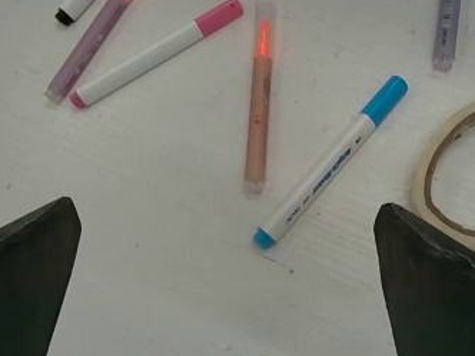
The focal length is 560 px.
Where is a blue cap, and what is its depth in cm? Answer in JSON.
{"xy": [394, 90], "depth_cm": 31.4}
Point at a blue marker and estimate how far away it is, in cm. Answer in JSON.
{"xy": [355, 136], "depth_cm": 31.2}
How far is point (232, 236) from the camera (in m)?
0.32
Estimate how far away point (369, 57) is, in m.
0.33
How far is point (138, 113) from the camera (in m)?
0.35
